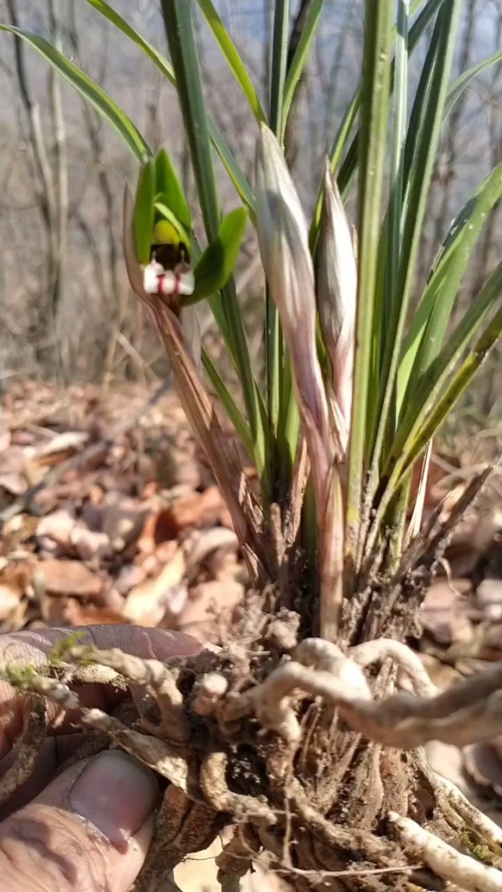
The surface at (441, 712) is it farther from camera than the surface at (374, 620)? nope
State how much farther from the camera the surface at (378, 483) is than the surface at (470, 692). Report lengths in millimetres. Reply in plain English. My estimate is 50 millimetres.
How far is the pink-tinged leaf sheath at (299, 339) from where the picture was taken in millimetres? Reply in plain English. Close to 162 millimetres.
